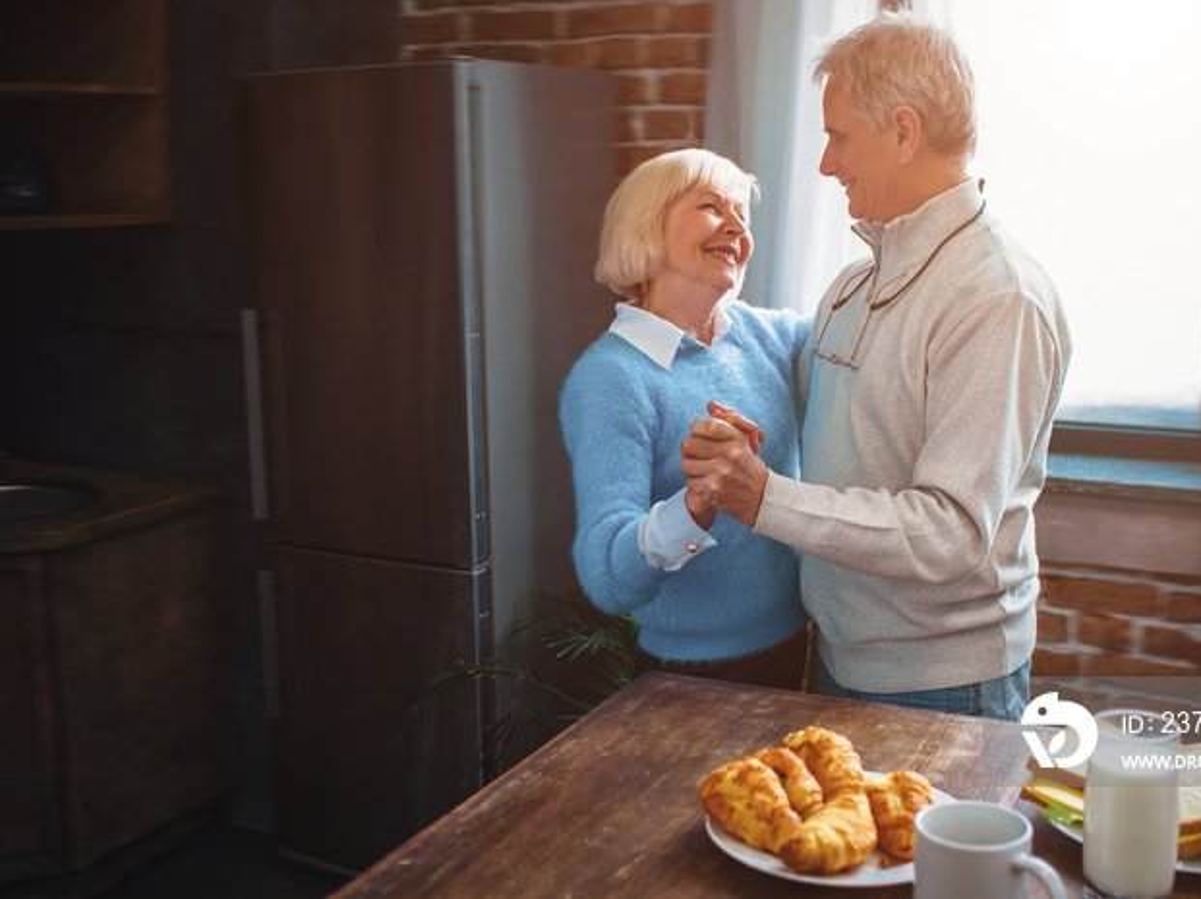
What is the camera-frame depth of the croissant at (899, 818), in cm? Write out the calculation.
Edges: (899, 771), (899, 865)
True size parallel to the image plane: about 8.4 cm
Size in pixels = 865 - 771 = 94 px
Focal length: about 1230 px
Depth = focal length * true size / size in pixels = 1230 * 8.4 / 94 = 109.9 cm
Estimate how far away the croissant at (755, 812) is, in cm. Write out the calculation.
Edges: (710, 773), (794, 832)
True size parallel to the image plane: about 9.3 cm
Size in pixels = sqrt((794 - 710)^2 + (832 - 773)^2) = 103 px
Depth = focal length * true size / size in pixels = 1230 * 9.3 / 103 = 111.1 cm
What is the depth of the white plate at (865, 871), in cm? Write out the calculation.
Edges: (705, 831), (954, 798)
True size parallel to the image plane: about 21.5 cm
Size in pixels = sqrt((954 - 705)^2 + (831 - 798)^2) = 251 px
Depth = focal length * true size / size in pixels = 1230 * 21.5 / 251 = 105.4 cm
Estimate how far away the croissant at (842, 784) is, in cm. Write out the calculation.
Edges: (827, 729), (821, 876)
True size parallel to the image plane: about 12.8 cm
Size in pixels = sqrt((827 - 821)^2 + (876 - 729)^2) = 147 px
Depth = focal length * true size / size in pixels = 1230 * 12.8 / 147 = 107.1 cm
